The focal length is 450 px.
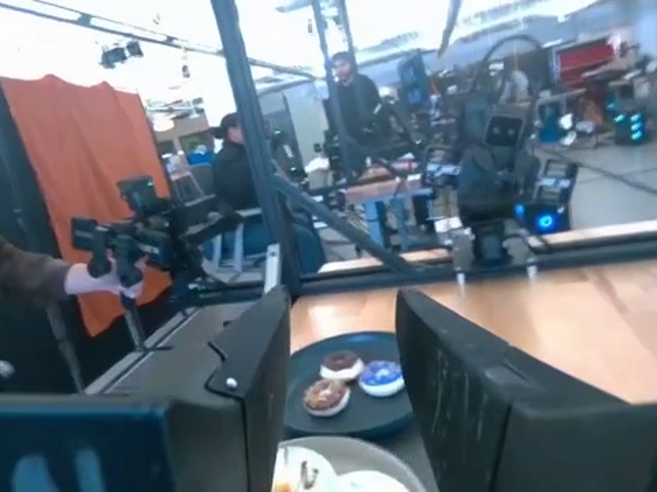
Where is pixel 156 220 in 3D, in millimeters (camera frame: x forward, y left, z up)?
(873, 346, 51)

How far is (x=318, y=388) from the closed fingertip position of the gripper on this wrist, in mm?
397

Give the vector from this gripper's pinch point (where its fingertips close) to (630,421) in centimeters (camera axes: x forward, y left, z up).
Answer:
(-6.5, -2.6, 0.2)

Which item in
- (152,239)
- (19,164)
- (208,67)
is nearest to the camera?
(152,239)

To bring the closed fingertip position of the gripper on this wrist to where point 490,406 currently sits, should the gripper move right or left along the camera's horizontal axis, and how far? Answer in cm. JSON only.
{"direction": "right", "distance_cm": 2.1}

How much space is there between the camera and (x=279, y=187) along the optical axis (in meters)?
0.794

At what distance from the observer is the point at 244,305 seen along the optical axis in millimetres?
872

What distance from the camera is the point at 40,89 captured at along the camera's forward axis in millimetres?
3036

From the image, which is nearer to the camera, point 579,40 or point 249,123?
point 249,123

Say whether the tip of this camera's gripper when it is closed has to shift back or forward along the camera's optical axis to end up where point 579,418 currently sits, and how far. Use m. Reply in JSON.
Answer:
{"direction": "back", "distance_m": 0.059}

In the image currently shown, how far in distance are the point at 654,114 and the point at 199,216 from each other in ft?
14.800

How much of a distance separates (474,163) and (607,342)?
0.850 ft

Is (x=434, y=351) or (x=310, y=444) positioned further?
(x=310, y=444)

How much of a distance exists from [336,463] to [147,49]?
4294 millimetres

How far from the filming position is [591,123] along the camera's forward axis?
13.670ft

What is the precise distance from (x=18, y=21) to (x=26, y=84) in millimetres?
649

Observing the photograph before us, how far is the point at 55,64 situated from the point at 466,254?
3.853 meters

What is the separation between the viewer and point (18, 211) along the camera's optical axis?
2827mm

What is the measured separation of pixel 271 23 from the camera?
349.3 centimetres

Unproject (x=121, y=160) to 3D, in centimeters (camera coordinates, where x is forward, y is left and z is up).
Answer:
(352.8, 170.3, 70.3)

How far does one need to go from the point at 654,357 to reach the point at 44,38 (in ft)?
13.924

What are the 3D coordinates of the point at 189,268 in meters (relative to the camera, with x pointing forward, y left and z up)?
(0.890, 0.284, -0.046)

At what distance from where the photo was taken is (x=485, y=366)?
7.1cm

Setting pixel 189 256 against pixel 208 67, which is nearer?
pixel 189 256

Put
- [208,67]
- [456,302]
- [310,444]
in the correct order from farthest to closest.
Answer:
[208,67]
[456,302]
[310,444]

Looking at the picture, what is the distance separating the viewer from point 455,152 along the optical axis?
23.95 inches

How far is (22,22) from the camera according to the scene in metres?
3.220
